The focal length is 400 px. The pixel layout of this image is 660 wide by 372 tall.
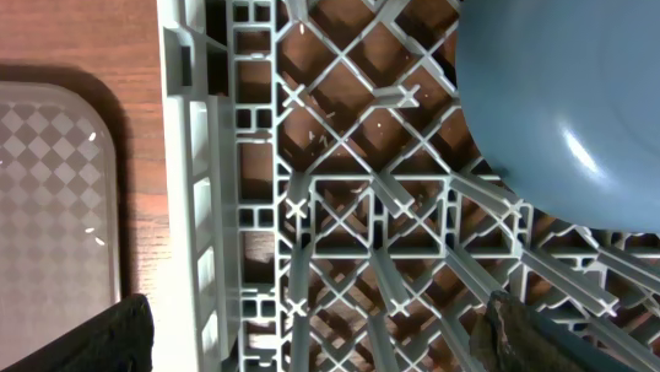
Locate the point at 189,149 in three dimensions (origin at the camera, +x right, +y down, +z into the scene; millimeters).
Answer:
(-67, -18, 187)

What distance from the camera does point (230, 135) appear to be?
0.815ft

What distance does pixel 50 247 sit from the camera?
0.935 feet

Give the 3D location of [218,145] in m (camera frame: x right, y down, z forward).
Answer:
(-0.064, -0.023, 0.226)

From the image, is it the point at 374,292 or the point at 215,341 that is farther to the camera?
the point at 374,292

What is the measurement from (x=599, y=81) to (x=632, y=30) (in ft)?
0.073

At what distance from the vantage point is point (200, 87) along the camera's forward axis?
7.79 inches

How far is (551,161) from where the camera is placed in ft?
0.620

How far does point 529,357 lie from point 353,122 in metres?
0.215

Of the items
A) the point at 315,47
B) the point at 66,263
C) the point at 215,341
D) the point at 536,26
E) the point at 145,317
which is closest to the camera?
the point at 145,317

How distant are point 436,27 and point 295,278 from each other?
0.599 ft

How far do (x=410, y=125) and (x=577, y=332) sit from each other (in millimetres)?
196

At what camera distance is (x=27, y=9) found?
256mm

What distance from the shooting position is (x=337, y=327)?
1.006 feet

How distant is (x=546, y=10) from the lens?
17.1cm

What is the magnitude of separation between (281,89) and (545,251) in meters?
0.208

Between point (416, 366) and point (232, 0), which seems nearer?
point (232, 0)

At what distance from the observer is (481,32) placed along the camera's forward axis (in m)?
0.194

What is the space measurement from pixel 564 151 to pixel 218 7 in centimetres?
21.0

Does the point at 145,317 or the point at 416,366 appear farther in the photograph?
the point at 416,366

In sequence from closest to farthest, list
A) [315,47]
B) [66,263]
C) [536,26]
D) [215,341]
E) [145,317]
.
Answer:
1. [145,317]
2. [536,26]
3. [215,341]
4. [315,47]
5. [66,263]

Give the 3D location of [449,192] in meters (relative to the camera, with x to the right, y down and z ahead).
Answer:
(0.081, 0.004, 0.276)

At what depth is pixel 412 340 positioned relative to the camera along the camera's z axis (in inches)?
11.95
